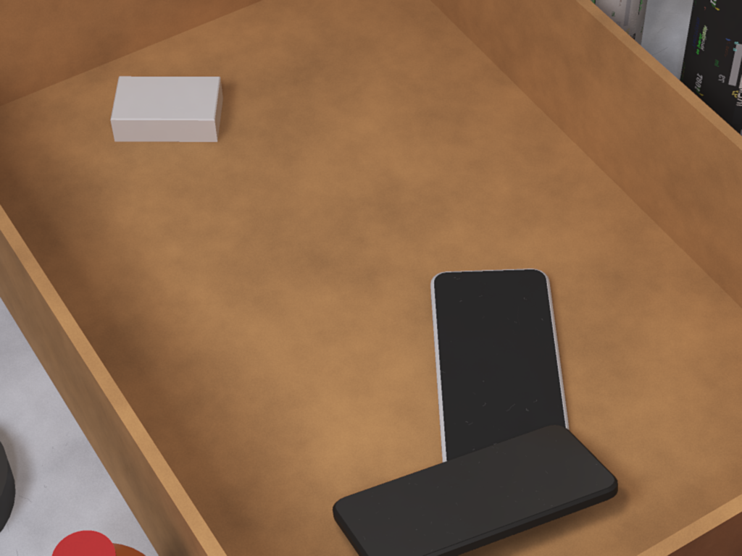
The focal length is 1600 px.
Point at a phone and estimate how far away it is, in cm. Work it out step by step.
Location: (477, 497)
Edges: (351, 543), (596, 457)
Span in the image = √((596 − 351)² + (543 − 457)²) = 260 px
Actual span ≈ 14.9 cm
Distance = focal length × actual span ÷ span in the image = 1600 × 14.9 ÷ 260 = 91.7 cm
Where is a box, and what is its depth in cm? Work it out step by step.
Location: (167, 109)
Edges: (112, 109), (221, 109)
Span in the image = 221 − 112 = 109 px
Actual span ≈ 7.5 cm
Distance = focal length × actual span ÷ span in the image = 1600 × 7.5 ÷ 109 = 110.1 cm
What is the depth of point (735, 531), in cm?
78.7
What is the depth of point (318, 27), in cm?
119.2
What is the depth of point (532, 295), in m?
1.008
